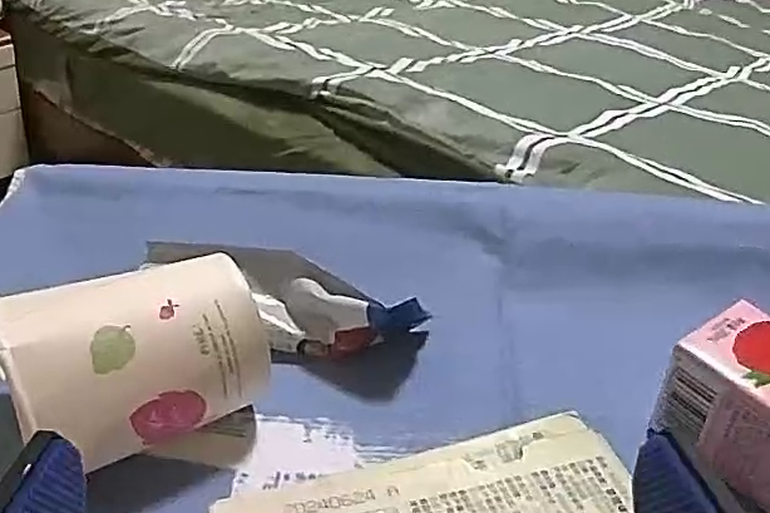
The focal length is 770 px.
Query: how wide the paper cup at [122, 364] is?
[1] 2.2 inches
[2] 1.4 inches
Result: [1]
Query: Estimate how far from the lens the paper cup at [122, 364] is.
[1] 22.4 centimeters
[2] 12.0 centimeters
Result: [1]
